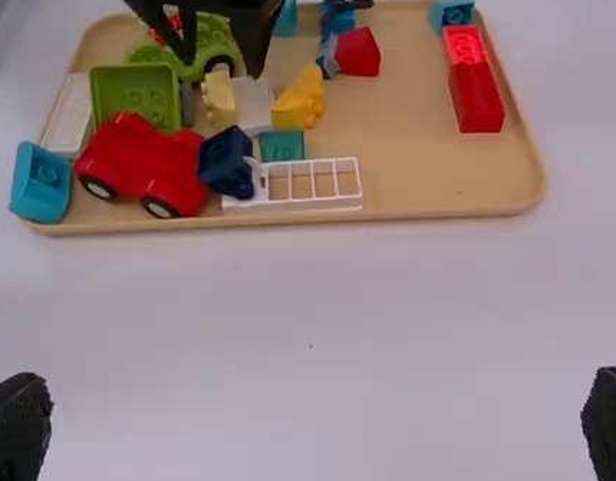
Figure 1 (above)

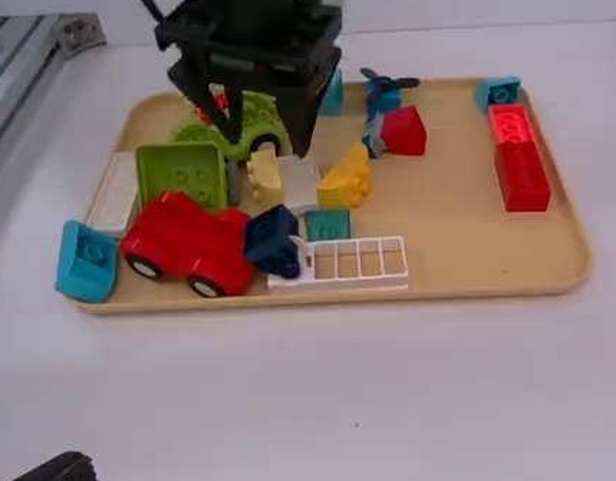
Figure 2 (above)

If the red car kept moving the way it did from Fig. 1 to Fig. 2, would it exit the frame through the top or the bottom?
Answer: the bottom
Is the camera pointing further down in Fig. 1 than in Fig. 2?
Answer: yes
